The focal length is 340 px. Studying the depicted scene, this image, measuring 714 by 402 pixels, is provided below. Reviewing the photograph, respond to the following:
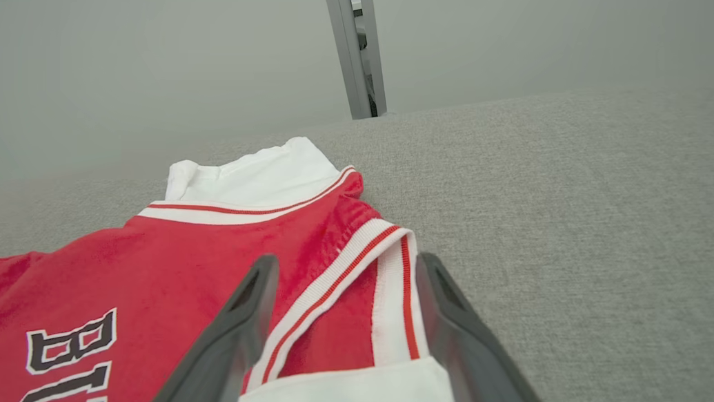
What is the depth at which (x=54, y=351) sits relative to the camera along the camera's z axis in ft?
0.513

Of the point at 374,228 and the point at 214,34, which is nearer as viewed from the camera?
the point at 374,228

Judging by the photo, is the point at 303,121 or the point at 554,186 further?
the point at 303,121

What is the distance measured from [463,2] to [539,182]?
1.387 feet

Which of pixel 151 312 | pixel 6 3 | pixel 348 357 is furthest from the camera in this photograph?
pixel 6 3

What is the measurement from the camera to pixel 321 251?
0.170m

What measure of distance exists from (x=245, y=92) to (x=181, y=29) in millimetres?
134

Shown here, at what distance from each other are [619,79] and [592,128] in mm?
416

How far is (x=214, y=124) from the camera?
657 millimetres

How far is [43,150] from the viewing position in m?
0.725

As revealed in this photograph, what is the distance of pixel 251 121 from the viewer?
2.130 feet

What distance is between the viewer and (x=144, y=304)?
0.532 feet

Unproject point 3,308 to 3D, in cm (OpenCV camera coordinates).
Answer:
(-20.7, 6.2, 17.8)

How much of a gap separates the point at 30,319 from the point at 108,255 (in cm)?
5.3

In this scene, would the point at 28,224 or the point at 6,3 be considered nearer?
the point at 28,224

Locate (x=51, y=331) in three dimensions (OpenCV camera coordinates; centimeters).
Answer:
(-16.4, 7.0, 16.5)

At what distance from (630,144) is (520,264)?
5.28 inches

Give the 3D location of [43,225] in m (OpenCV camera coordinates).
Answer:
(-0.269, 0.020, 0.273)

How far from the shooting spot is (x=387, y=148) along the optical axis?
0.274m

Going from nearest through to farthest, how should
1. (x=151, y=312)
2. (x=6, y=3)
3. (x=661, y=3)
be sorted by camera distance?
1. (x=151, y=312)
2. (x=661, y=3)
3. (x=6, y=3)

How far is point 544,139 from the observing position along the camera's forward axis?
24.6 centimetres

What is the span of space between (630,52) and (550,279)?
22.11 inches

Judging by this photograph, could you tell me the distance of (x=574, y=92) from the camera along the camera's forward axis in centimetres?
31.2
